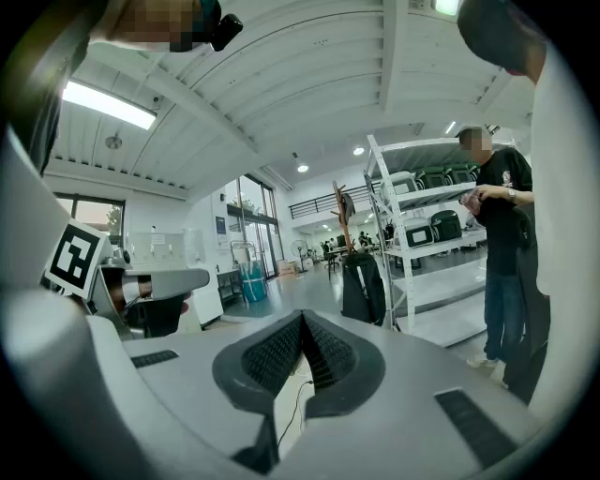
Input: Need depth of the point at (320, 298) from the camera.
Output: Approx. 8.7 feet
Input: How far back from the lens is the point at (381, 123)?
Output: Approx. 4.9 feet
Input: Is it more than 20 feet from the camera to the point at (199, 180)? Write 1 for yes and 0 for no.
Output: 0
